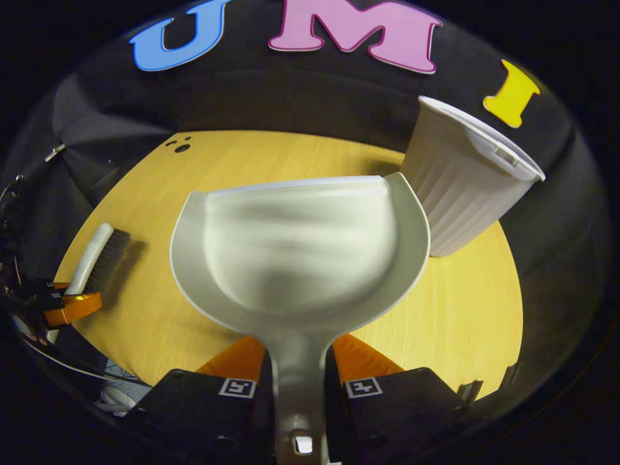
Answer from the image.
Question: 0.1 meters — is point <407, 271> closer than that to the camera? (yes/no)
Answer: No.

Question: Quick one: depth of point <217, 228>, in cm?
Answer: 17.1 centimeters or so.

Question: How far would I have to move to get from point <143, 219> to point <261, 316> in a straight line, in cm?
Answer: I'd say 33.8 centimeters.

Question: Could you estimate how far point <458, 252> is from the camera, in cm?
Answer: It's about 31.5 centimeters away.

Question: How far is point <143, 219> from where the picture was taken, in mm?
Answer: Roughly 298 millimeters from the viewpoint.

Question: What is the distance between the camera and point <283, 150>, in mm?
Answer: It's roughly 455 millimeters from the lens.

